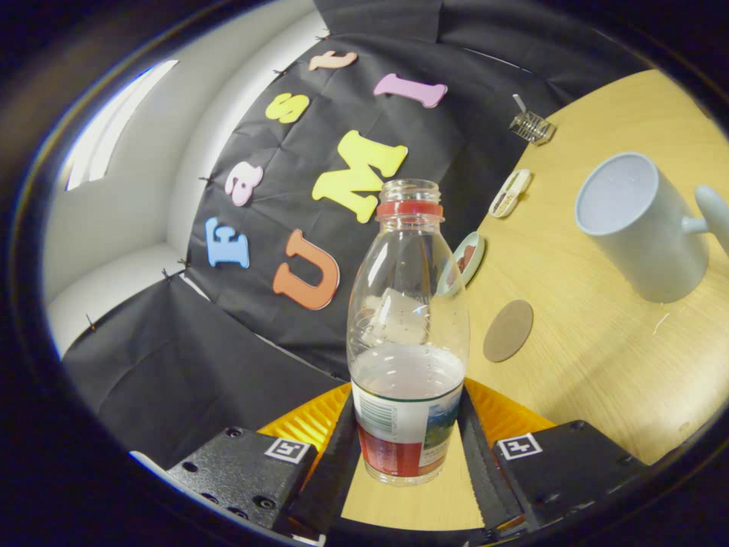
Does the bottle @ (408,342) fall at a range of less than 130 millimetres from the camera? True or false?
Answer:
true
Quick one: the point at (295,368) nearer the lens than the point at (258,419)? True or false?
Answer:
false
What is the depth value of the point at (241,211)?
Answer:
1121 millimetres
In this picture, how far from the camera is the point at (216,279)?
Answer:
1246 millimetres
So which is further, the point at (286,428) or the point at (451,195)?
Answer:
the point at (451,195)
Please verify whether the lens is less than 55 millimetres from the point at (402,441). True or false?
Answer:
false
